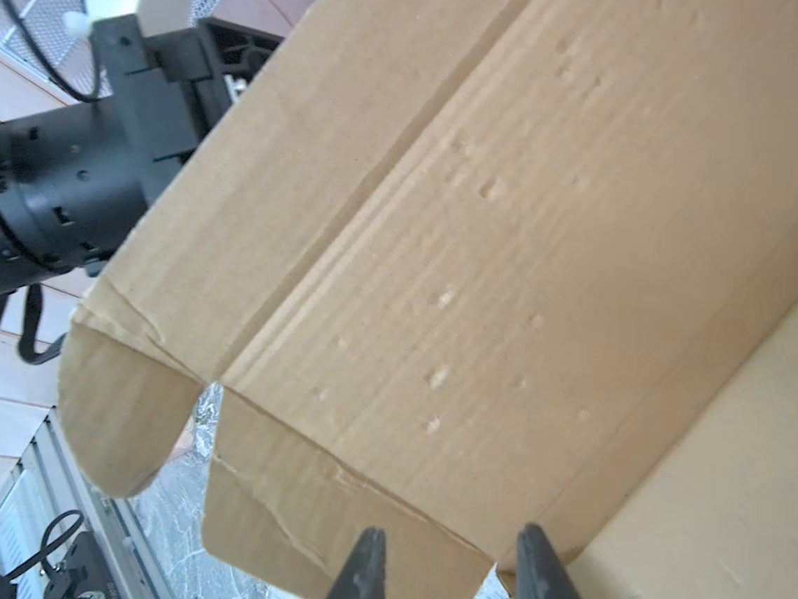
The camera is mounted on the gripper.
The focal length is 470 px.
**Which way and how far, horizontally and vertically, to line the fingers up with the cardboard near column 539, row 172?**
right by 3.6 centimeters, up by 4.3 centimeters

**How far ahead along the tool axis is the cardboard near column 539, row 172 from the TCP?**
11.4 centimeters

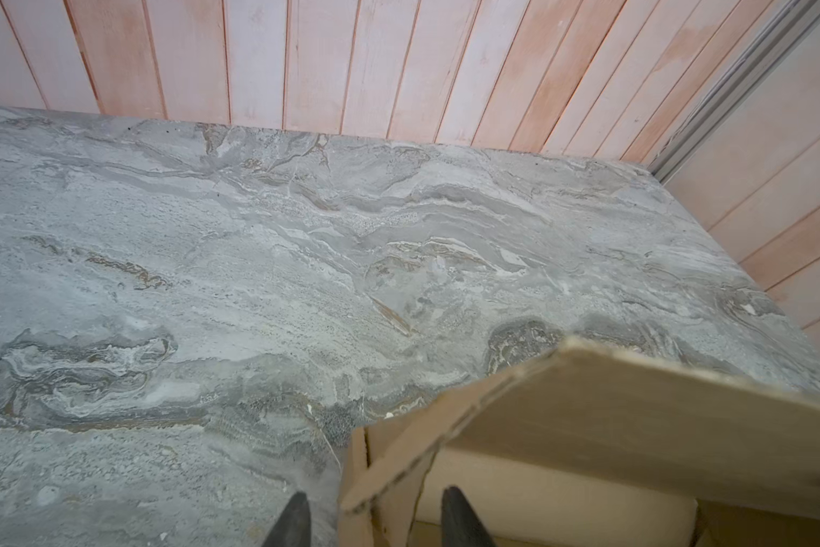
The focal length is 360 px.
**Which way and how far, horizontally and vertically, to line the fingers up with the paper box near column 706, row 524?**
right by 24.0 centimeters, down by 16.1 centimeters

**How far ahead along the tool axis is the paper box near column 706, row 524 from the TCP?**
10.1 centimeters

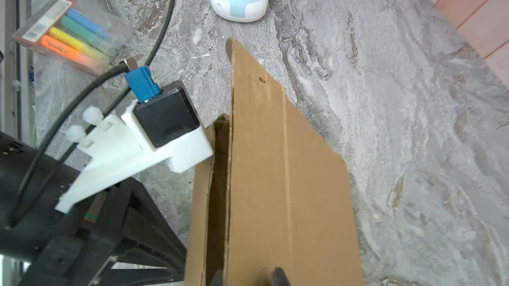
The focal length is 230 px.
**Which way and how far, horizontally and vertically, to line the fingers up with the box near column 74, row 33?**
left by 25.5 centimeters, up by 7.9 centimeters

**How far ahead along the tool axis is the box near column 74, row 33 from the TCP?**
32.2 centimeters

